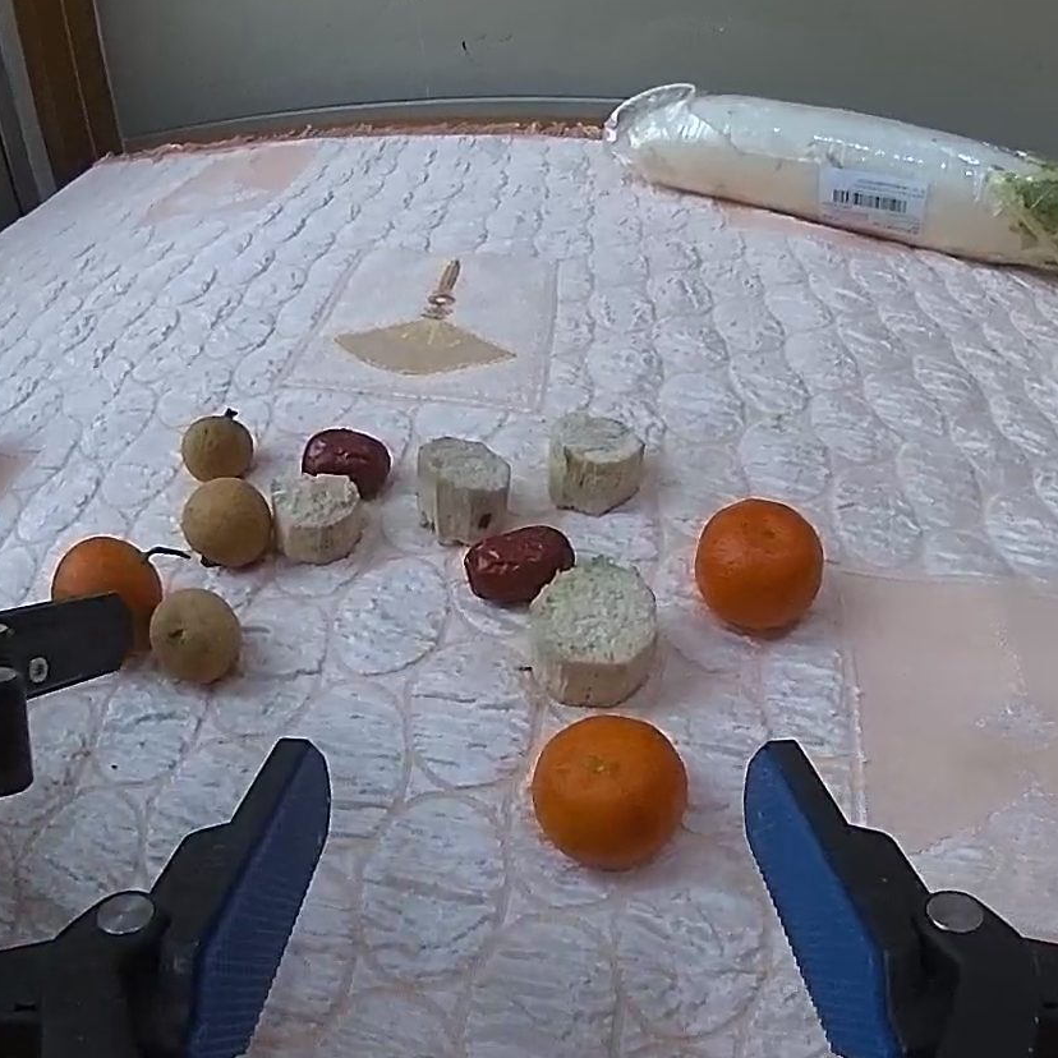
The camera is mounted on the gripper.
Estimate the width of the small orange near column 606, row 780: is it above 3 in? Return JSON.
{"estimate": false}
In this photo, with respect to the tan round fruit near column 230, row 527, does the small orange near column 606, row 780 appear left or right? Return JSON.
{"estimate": "right"}
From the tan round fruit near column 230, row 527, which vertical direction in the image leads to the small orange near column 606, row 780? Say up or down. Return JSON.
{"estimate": "down"}
